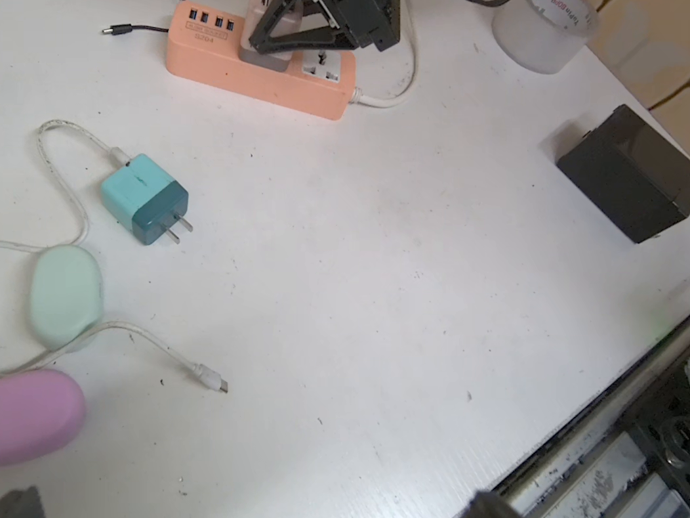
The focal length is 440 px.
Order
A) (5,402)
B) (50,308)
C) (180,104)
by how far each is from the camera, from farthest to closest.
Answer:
1. (180,104)
2. (50,308)
3. (5,402)

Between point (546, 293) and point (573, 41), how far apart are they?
0.884ft

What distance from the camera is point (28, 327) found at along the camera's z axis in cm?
22.7

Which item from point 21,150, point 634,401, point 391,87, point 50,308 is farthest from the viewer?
point 391,87

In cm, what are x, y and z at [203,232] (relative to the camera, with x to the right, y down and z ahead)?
(-10.1, -1.8, 29.9)

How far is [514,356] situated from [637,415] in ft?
0.30

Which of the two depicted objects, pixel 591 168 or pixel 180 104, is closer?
pixel 180 104

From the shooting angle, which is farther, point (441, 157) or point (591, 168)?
point (591, 168)

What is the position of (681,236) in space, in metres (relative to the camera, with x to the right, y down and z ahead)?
(0.314, -0.020, 0.504)

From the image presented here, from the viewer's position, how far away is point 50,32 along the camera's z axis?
1.038 ft

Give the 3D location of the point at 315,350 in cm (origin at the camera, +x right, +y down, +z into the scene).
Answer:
(-2.2, 5.7, 29.6)

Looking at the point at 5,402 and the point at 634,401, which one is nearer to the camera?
the point at 5,402

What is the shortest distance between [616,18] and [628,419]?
19.97 inches

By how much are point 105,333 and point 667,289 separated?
475 millimetres

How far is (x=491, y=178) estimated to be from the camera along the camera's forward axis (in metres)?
0.44

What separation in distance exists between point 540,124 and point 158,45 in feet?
1.25

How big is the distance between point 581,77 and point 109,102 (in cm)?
51.4

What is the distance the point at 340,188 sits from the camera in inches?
14.32

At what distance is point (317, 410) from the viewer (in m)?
0.28

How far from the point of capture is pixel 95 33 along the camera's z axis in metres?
0.33

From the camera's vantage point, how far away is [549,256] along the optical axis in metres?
0.42

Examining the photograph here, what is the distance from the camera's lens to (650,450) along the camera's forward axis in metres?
0.36

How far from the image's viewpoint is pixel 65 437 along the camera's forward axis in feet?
0.67
